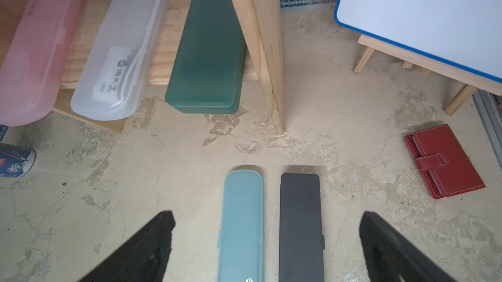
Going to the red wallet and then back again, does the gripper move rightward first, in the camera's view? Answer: yes
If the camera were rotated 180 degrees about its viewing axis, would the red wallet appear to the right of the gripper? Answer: no
